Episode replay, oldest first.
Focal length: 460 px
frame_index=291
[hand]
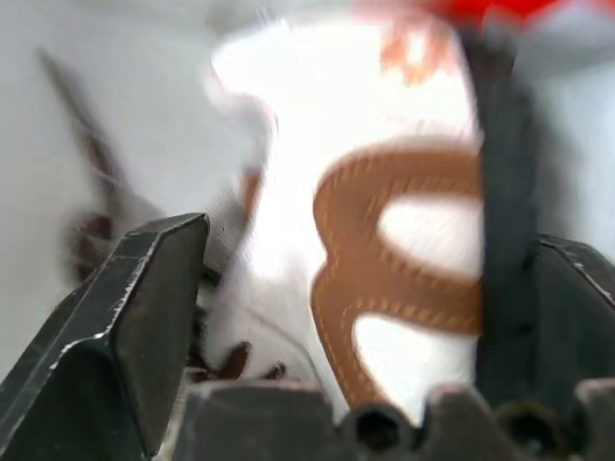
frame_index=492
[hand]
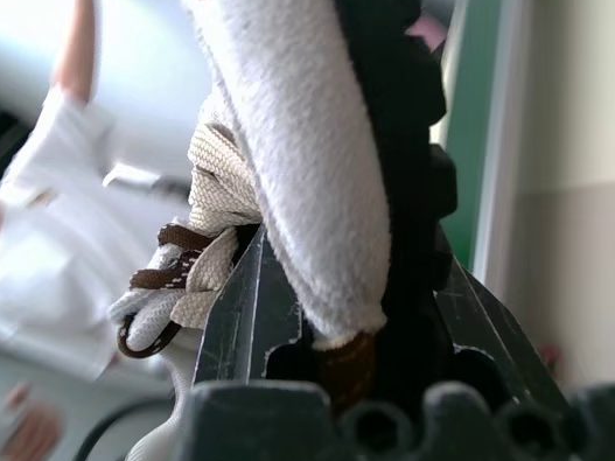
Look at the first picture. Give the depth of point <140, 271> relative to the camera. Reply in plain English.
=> The depth of point <140, 271> is 6.8 centimeters.
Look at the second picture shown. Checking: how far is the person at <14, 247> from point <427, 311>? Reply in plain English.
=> The actual distance between the person at <14, 247> and point <427, 311> is close to 106.3 centimeters.
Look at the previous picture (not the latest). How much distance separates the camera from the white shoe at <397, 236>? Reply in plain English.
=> Relative to the camera, the white shoe at <397, 236> sits at a depth of 8.5 centimeters.
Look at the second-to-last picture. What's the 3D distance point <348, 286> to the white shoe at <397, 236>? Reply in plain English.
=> distance from point <348, 286> to the white shoe at <397, 236> is roughly 1.3 centimeters
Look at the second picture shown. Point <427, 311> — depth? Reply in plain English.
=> Point <427, 311> appears at a camera distance of 7.1 centimeters.
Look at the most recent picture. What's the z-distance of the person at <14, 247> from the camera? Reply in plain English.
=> The distance between the lens and the person at <14, 247> is 93.8 centimeters.
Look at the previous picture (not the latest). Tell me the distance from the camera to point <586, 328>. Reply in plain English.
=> The estimated depth of point <586, 328> from the camera is 7.3 centimeters.
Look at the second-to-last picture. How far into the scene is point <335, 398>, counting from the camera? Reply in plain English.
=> Point <335, 398> is at a depth of 7.7 centimeters.
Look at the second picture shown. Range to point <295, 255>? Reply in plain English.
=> The image puts point <295, 255> at a depth of 7.1 centimeters.
